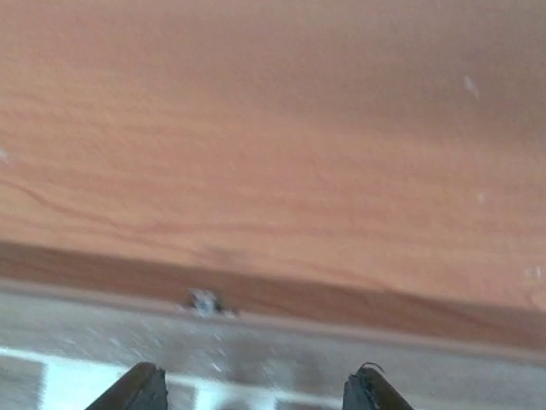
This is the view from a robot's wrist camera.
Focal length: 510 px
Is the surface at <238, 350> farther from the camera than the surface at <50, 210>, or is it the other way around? The surface at <50, 210>
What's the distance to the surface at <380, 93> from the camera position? Approx. 8.7 in
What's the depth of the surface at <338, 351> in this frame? Approx. 7.6 in
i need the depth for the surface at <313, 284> Approx. 8.6 in
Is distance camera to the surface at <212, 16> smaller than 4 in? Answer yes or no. No
